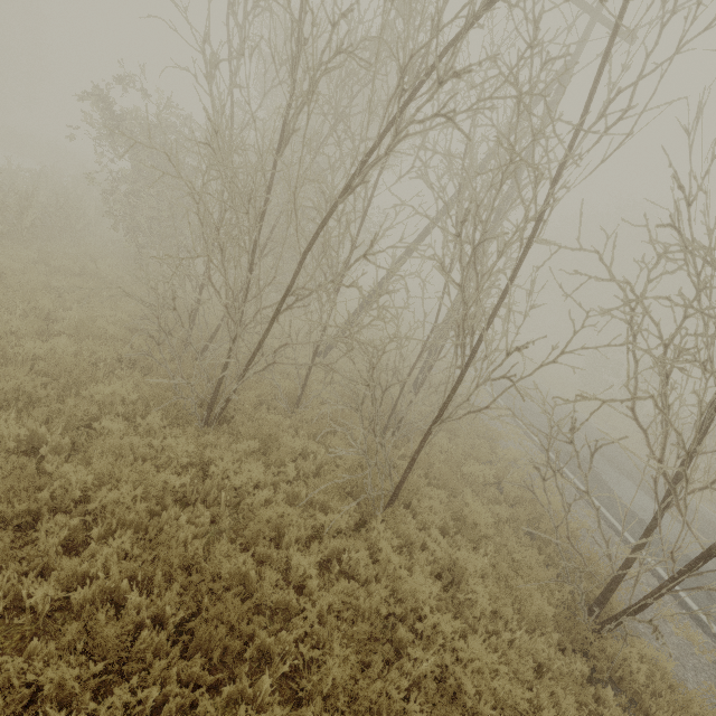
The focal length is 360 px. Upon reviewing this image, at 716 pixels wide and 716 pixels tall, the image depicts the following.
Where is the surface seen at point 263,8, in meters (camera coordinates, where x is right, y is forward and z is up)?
(-1.82, 6.91, 6.74)

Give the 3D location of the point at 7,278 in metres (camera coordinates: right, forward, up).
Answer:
(-8.13, 8.30, 1.85)

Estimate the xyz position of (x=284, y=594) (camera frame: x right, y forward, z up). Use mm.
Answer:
(-916, 4477, -2959)

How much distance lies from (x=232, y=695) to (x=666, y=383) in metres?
5.70

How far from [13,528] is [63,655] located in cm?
173

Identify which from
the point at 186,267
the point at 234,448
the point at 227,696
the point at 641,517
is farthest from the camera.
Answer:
the point at 641,517

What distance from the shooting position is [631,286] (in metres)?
4.28

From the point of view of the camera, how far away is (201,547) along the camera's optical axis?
14.3 feet

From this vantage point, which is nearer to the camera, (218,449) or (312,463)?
(218,449)

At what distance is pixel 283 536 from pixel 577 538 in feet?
22.1

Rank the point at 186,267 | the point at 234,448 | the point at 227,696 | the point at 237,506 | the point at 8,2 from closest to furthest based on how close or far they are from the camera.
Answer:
the point at 227,696 → the point at 237,506 → the point at 234,448 → the point at 186,267 → the point at 8,2

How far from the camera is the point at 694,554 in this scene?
9.49 m

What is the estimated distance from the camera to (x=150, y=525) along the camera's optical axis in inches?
180

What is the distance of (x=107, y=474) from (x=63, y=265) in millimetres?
8583

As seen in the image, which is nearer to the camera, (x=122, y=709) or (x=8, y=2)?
(x=122, y=709)

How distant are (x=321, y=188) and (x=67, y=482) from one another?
5885 millimetres

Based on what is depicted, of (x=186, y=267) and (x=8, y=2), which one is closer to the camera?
(x=186, y=267)

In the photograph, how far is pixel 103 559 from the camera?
3895 millimetres

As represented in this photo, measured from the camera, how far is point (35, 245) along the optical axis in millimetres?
11141

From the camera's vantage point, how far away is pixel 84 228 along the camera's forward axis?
1385cm

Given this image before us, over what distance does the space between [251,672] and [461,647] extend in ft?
9.24

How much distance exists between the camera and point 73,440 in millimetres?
5508

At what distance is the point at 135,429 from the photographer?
6.06 meters
